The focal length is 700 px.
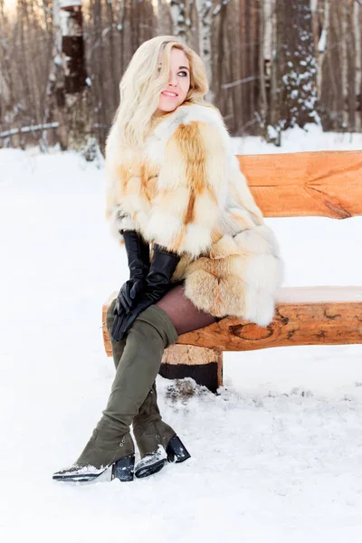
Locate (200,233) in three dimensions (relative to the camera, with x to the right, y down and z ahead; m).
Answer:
(0.08, -0.15, 2.77)

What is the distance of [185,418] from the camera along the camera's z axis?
125 inches

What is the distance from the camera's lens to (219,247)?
2826 mm

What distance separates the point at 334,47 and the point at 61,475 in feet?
51.7

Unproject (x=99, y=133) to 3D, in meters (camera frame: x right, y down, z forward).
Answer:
(-1.42, -2.40, 12.11)

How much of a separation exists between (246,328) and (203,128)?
0.86 m

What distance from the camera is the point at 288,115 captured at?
10242 mm

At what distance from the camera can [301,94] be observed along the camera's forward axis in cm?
1013

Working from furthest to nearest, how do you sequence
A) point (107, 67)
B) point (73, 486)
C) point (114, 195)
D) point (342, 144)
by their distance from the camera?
point (107, 67) → point (342, 144) → point (114, 195) → point (73, 486)

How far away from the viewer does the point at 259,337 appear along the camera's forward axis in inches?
119

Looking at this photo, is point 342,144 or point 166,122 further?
point 342,144

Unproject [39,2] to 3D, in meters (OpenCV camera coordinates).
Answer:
(-3.36, -6.38, 16.52)

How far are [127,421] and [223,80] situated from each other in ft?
51.8

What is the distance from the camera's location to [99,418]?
3.15 metres

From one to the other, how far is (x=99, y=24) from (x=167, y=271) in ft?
41.4

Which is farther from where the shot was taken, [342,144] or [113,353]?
[342,144]

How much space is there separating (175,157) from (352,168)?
1071 millimetres

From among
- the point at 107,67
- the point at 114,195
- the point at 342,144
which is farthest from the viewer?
the point at 107,67

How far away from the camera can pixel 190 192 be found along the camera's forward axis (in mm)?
2781

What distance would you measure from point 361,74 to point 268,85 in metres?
2.59

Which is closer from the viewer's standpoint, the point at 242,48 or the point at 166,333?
the point at 166,333

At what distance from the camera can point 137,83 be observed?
2.95 meters

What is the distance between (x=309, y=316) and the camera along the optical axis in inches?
119
